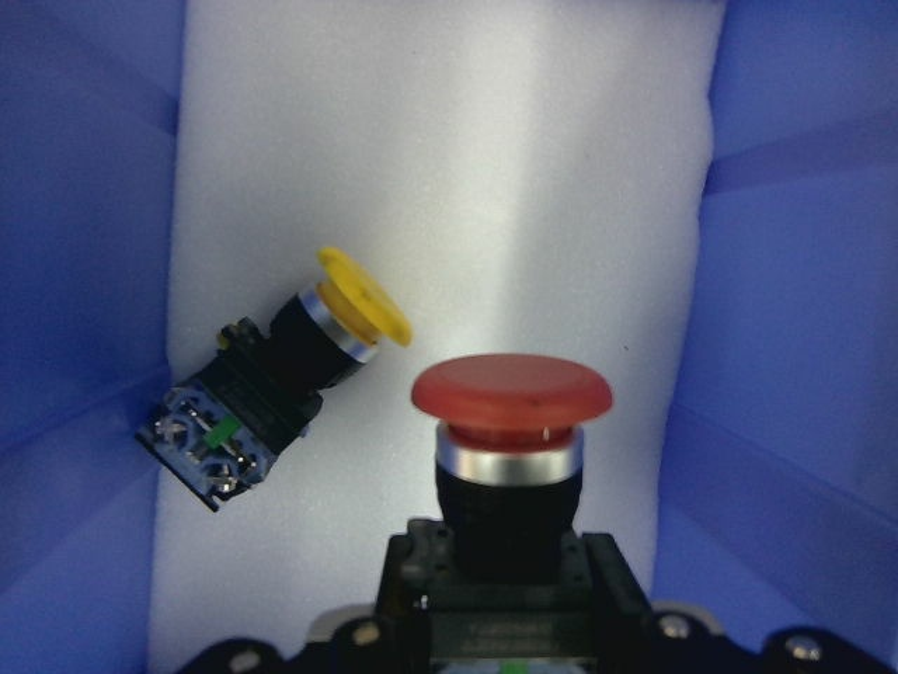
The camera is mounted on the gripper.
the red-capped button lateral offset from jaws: right: 0.002 m
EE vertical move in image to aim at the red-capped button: up
